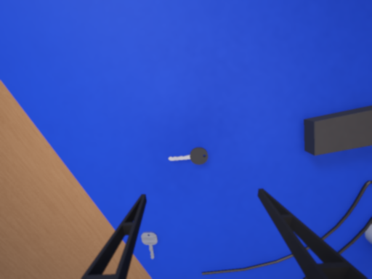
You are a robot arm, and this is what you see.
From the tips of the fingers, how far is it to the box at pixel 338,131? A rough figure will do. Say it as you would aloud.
eight inches
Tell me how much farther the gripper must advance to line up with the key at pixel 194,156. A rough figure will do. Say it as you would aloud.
four inches
